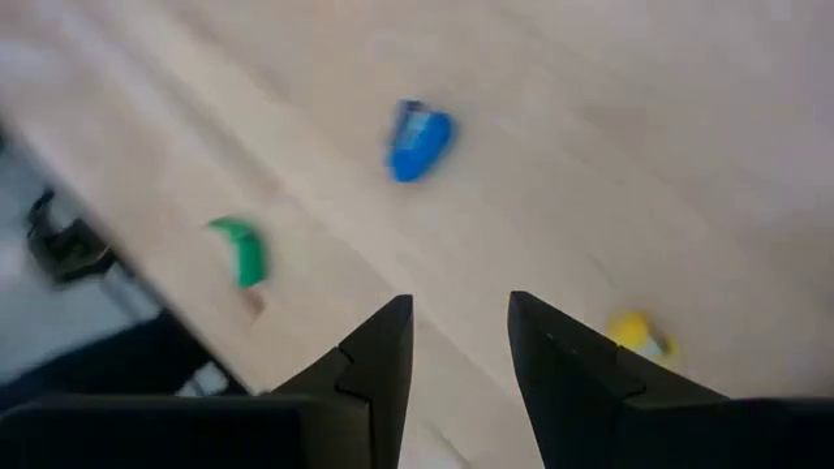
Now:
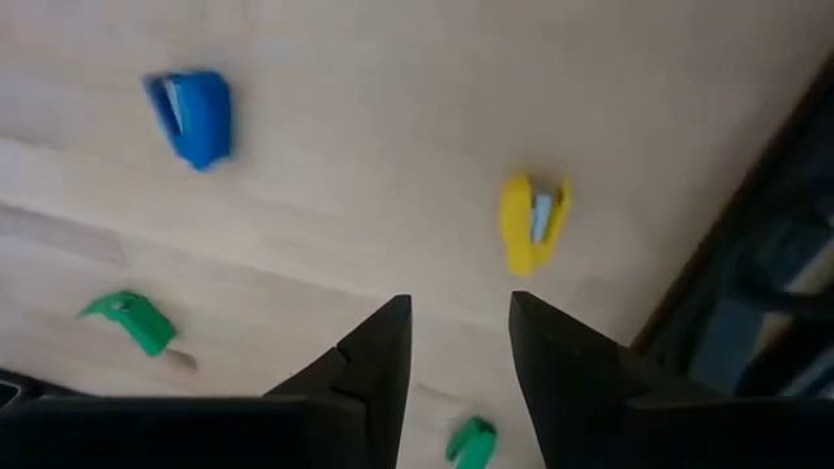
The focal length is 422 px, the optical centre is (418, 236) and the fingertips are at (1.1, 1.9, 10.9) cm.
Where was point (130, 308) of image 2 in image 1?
[248, 241]
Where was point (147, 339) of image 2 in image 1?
[243, 272]
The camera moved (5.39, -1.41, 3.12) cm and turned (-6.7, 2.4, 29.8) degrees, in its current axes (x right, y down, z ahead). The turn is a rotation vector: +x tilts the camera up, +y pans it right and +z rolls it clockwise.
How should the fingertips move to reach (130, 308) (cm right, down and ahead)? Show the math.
In image 1: (248, 241)
Lens distortion: small
With the camera's turn undone = (248, 241) rotated by (6.7, -2.4, -29.8) degrees = (242, 283)
Shift in x = 242 − 130 = 112 px
Pixels from centre = 242 − 418 = -176 px
Depth = (focal length × move right − pixels from centre × move ahead) ÷ shift = (422 × 5.39 − (-176) × 3.12) ÷ 112 = (2274.58 − (-549.12)) ÷ 112 = 2823.7 ÷ 112 = 25.2 cm
Right of the camera ≈ -17.4 cm
Down from the camera ≈ 4.3 cm
Offset = (right, down, depth) − fingertips = (-17.4, 4.3, 25.2) − (1.1, 1.9, 10.9) = (-18.5, 2.4, 14.3) cm
Between the fingers? no
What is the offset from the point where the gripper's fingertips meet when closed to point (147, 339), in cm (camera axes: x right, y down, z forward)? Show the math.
In image 1: (243, 272)
Lens distortion: small
With the camera's turn undone = (243, 272) rotated by (6.7, -2.4, -29.8) degrees = (254, 312)
Shift in x = 254 − 147 = 107 px
Pixels from centre = 254 − 418 = -164 px
Depth = (focal length × move right − pixels from centre × move ahead) ÷ shift = (422 × 5.39 − (-164) × 3.12) ÷ 107 = (2274.58 − (-511.68)) ÷ 107 = 2786.26 ÷ 107 = 26.0 cm
Right of the camera ≈ -16.9 cm
Down from the camera ≈ 6.4 cm
Offset = (right, down, depth) − fingertips = (-16.9, 6.4, 26.0) − (1.1, 1.9, 10.9) = (-18.0, 4.5, 15.1) cm
Between the fingers? no
